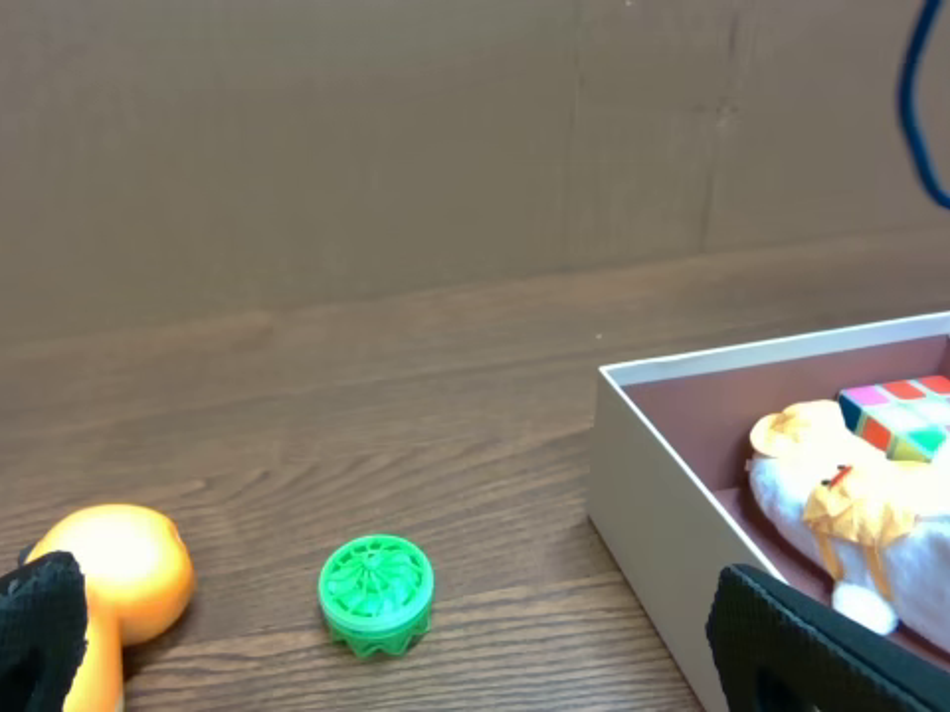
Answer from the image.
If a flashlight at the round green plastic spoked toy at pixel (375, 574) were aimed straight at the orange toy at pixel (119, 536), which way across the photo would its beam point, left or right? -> left
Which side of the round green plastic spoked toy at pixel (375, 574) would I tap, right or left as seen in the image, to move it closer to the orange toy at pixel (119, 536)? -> right
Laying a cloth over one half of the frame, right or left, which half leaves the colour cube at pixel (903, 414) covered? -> right
